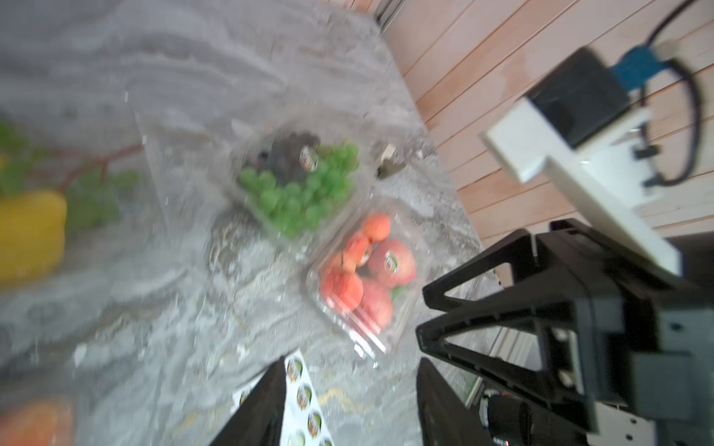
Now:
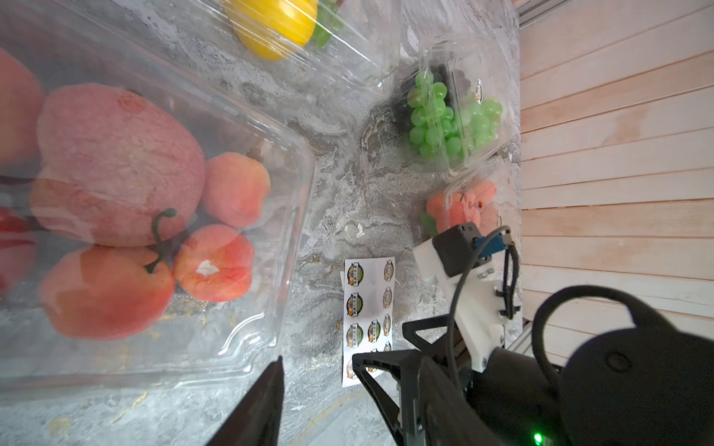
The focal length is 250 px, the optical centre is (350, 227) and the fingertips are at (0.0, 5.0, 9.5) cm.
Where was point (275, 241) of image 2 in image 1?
[128, 434]
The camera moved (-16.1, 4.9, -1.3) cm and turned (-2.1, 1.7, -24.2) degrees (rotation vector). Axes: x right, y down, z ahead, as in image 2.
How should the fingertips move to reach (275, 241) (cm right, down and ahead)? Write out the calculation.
In image 1: (128, 434)
Lens distortion: small
Without the rotation = (128, 434) rotated by (2.1, -1.7, 24.2) degrees = (55, 315)
Parallax in x = 55 - 275 = -220 px
Pixels from centre = 55 - 350 = -295 px
Depth = (focal length * move right - pixels from centre * move ahead) / parallax = (250 * (-16.1) - (-295) * (-1.3)) / (-220) = (-4025 - 383.5) / (-220) = -4408.5 / (-220) = 20.0 cm
Right of the camera = (x - centre x) * depth / focal length = (275 - 350) * 20.0 / 250 = -6.0 cm
Down from the camera = (y - centre y) * depth / focal length = (241 - 227) * 20.0 / 250 = 1.1 cm
Offset = (right, down, depth) - fingertips = (-6.0, 1.1, 20.0) - (0.0, 5.0, 9.5) = (-6.0, -3.9, 10.5) cm
If I closed now, would that point be between the fingertips? no
